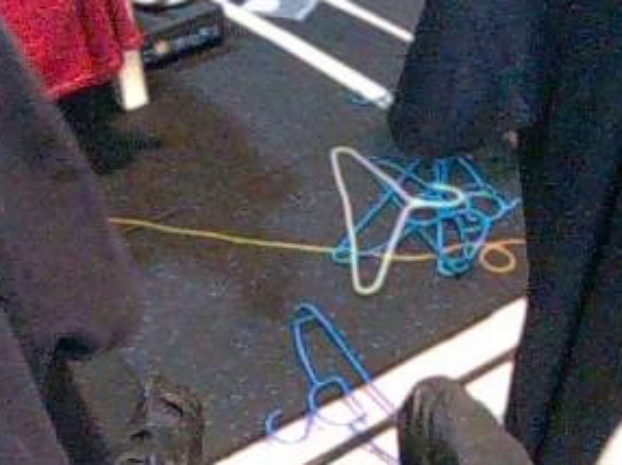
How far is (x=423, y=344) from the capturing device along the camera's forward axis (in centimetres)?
108.8

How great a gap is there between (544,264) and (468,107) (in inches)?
5.82

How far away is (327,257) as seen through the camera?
1.208 metres

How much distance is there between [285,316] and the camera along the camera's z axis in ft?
3.659

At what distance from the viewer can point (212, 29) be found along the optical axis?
166.7 centimetres

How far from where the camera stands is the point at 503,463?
8.1cm

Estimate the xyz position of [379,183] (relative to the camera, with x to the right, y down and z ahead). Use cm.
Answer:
(9.8, -7.0, 134.6)

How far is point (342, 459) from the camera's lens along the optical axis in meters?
0.945

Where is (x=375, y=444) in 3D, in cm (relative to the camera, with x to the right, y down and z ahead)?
(7.0, 23.6, 96.4)

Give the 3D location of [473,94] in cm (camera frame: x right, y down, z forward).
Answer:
(10.4, -8.9, 60.3)

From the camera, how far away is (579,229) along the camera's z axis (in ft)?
2.097

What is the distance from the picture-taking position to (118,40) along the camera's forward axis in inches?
48.51

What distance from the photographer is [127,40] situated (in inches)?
48.75
